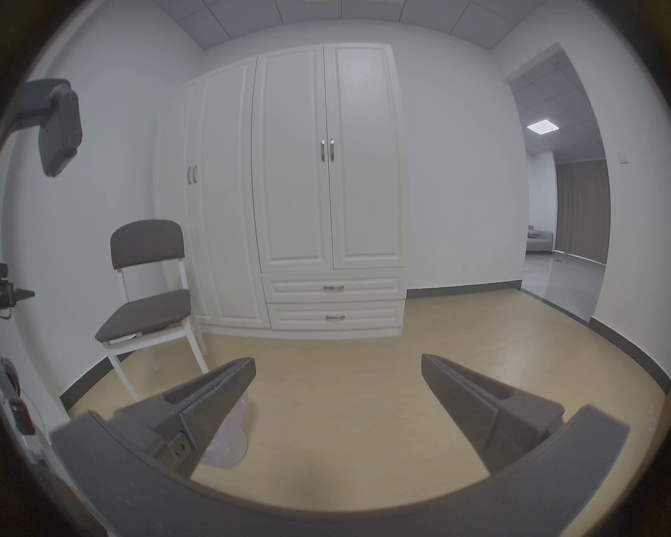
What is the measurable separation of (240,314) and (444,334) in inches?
51.05

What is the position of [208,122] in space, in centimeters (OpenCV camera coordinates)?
(-74.0, -84.9, 72.5)

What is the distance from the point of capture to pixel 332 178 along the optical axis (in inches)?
32.41

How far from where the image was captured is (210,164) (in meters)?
0.798

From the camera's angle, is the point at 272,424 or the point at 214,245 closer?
the point at 272,424

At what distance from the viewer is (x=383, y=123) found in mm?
737

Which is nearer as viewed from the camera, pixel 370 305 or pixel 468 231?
pixel 370 305

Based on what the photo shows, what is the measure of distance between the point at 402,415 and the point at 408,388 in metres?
0.143

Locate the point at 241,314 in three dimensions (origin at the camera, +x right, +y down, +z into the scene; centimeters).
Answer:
(-59.0, 28.3, 103.5)

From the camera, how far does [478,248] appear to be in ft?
4.651

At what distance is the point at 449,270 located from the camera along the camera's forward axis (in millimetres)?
1482

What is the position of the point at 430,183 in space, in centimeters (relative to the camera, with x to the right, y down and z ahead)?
(77.4, -69.9, 129.9)

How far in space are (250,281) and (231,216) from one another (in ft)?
1.234

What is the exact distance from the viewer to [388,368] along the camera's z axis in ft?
2.649

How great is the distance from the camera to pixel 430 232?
1.406 m

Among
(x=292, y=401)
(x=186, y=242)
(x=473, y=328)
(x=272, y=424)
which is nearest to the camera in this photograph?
(x=272, y=424)

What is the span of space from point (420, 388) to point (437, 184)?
1.457 m

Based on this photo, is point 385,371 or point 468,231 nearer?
point 385,371

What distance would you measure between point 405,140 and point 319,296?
933 mm

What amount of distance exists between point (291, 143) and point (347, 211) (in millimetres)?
452

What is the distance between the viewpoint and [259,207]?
866mm

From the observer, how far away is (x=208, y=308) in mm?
1034

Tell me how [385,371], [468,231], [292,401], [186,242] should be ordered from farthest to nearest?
[468,231]
[186,242]
[385,371]
[292,401]
